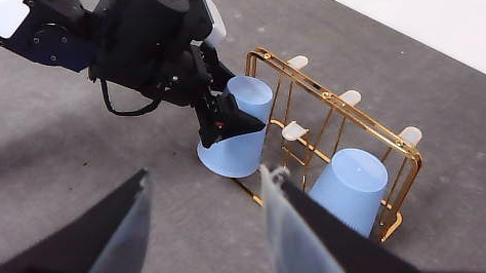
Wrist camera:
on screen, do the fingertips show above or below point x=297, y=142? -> The fingertips appear below point x=297, y=142 in the image.
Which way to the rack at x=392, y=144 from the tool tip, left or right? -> Should be right.
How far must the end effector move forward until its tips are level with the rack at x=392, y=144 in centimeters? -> Around 30.3cm forward.
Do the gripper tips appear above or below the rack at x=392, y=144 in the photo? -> In the photo, the gripper tips are below the rack at x=392, y=144.
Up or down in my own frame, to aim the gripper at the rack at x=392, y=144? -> It's down.
